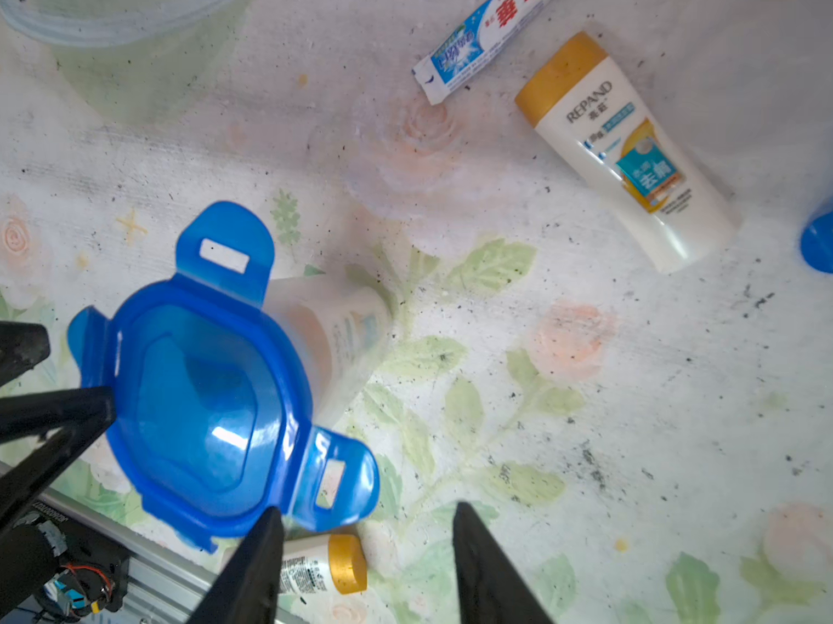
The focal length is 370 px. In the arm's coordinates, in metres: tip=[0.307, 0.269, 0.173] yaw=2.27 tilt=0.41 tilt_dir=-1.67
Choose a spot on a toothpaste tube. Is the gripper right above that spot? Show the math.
Toothpaste tube: at (504, 13)
Where the gripper would land: (436, 350)
Error right in the image ≈ 0.030 m
Error up in the image ≈ 0.175 m
Image right, in the arm's axes = (cos(yaw), sin(yaw)) = (cos(2.27), sin(2.27)) = (-0.644, 0.765)
Image up, in the arm's axes = (-sin(yaw), cos(yaw)) = (-0.765, -0.644)
Move = error right · image right + error up · image up = 0.030 · (-0.644, 0.765) + 0.175 · (-0.765, -0.644) = (-0.153, -0.090) m
New position = tip + move = (0.307, 0.269) + (-0.153, -0.090) = (0.154, 0.179) m
Length of the move = √((-0.153)² + (-0.090)²) = 0.178 m
Lined up (within 0.02 m)? 0.178 ≥ 0.02, so no
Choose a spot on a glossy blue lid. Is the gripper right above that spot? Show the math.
Glossy blue lid: at (219, 449)
Where the gripper would land: (436, 350)
Error right in the image ≈ -0.052 m
Error up in the image ≈ 0.005 m (measured parallel to the ground, though from here the point appears below the landing spot)
Image right, in the arm's axes = (cos(yaw), sin(yaw)) = (cos(2.27), sin(2.27)) = (-0.644, 0.765)
Image up, in the arm's axes = (-sin(yaw), cos(yaw)) = (-0.765, -0.644)
Move = error right · image right + error up · image up = -0.052 · (-0.644, 0.765) + 0.005 · (-0.765, -0.644) = (0.030, -0.043) m
New position = tip + move = (0.307, 0.269) + (0.030, -0.043) = (0.337, 0.226) m
Length of the move = √(0.030² + (-0.043)²) = 0.052 m
Lined up (within 0.02 m)? 0.052 ≥ 0.02, so no
